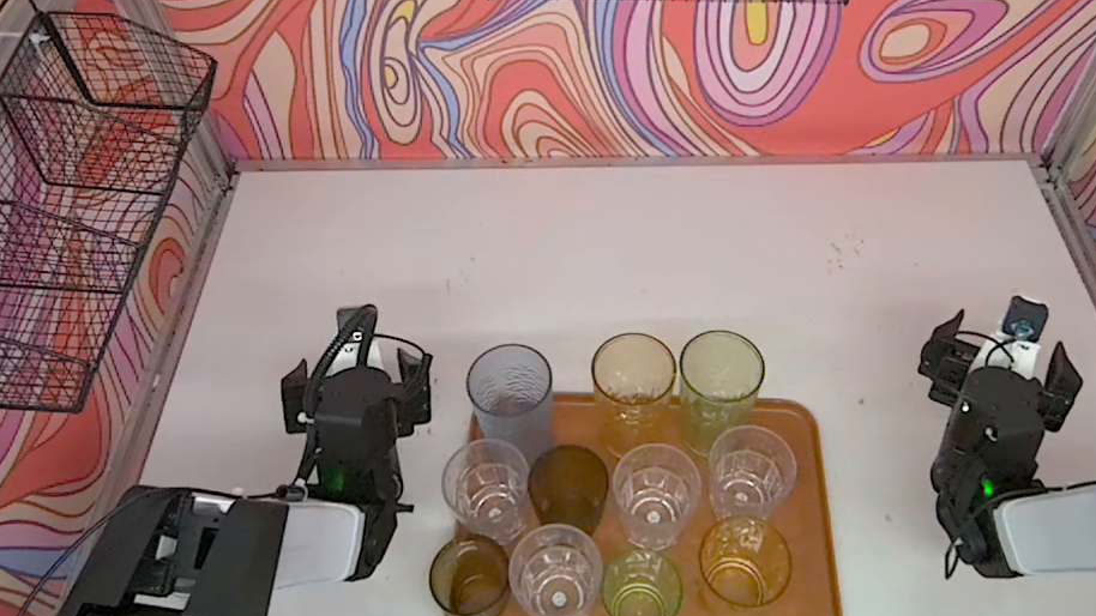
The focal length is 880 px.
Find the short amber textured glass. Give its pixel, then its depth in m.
(469, 575), 0.855 m
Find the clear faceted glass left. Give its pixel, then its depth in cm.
(485, 488), 91.3 cm
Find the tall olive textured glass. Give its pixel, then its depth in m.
(568, 483), 0.853 m
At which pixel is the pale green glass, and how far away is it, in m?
(644, 595), 0.855 m
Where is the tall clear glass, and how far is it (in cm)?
(657, 493), 91.4 cm
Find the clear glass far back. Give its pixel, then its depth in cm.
(752, 470), 91.6 cm
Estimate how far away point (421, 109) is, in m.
1.204
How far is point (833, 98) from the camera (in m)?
1.202
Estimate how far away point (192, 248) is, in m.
1.189
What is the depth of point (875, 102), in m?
1.206
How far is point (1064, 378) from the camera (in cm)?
81.5
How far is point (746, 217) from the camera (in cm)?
124.0
